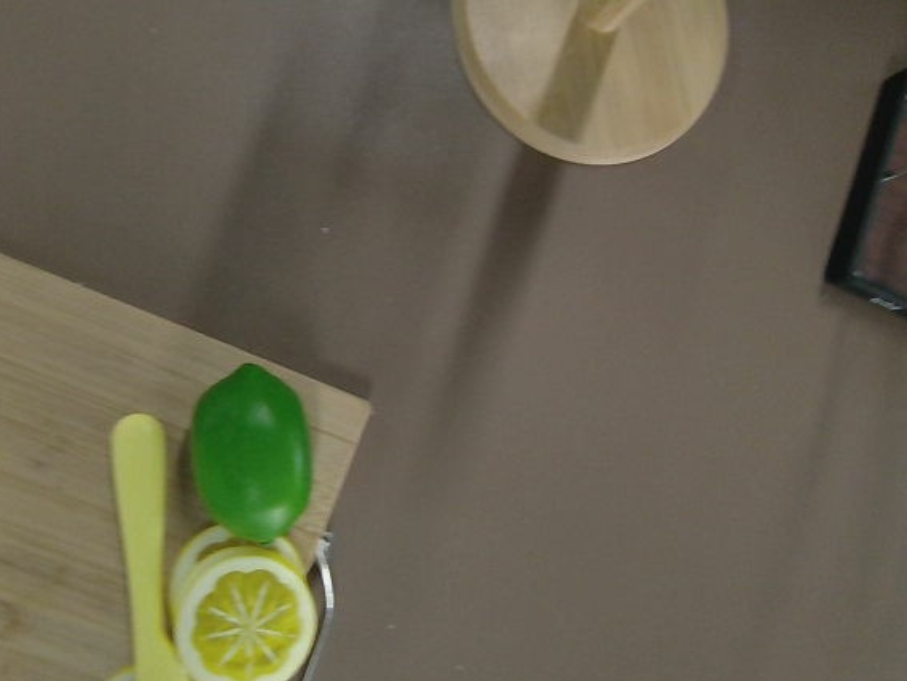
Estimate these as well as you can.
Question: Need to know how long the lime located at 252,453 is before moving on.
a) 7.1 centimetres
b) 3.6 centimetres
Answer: a)

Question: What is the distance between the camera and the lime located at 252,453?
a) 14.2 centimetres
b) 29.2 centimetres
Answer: b)

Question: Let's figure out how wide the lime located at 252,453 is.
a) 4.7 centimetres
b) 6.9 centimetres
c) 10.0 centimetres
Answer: a)

